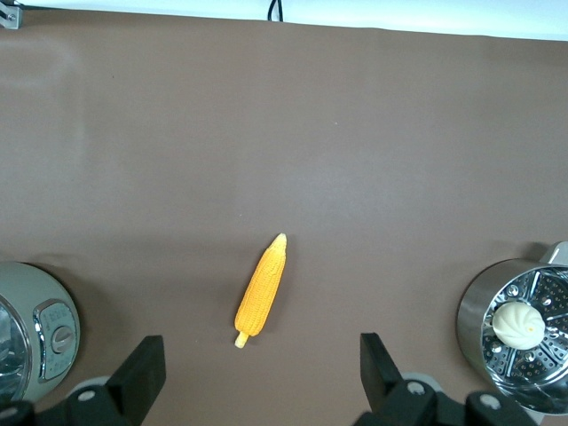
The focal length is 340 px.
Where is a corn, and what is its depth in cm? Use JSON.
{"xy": [253, 311], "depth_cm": 57.7}
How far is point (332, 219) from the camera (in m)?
0.611
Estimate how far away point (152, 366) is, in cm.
13.7
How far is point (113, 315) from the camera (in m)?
0.614
